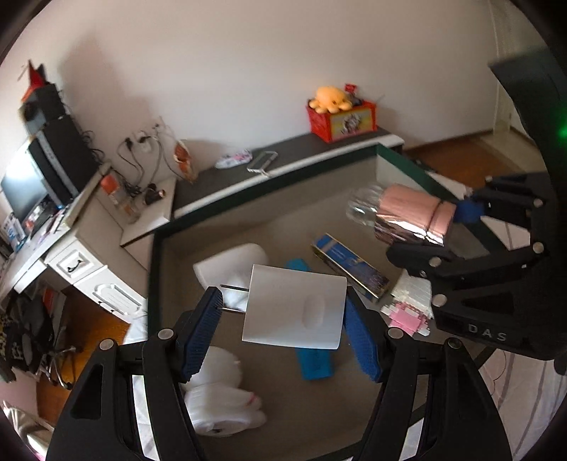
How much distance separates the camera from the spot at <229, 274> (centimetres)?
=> Roughly 15.6 centimetres.
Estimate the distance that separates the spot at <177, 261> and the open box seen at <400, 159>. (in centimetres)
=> That's roughly 26.0 centimetres.
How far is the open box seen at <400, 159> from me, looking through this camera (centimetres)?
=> About 19.6 centimetres from the camera.
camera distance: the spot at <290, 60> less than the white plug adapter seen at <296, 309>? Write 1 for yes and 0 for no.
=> 0
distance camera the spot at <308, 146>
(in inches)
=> Estimated at 39.4 inches.
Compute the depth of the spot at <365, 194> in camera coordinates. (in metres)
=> I'd say 0.220 metres.
